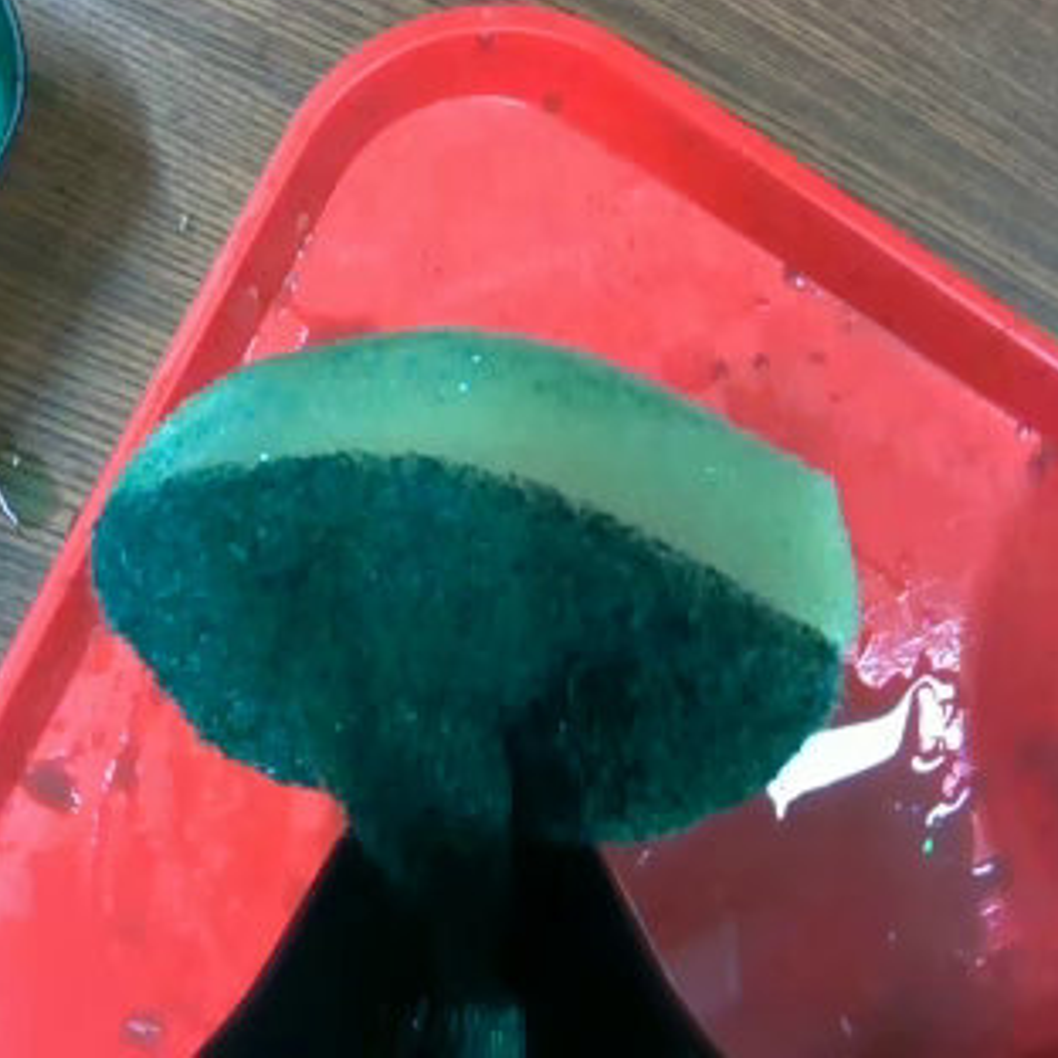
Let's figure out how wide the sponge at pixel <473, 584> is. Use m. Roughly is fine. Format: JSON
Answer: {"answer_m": 0.05}
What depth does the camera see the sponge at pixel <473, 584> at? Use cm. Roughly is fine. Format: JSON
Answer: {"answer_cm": 7}
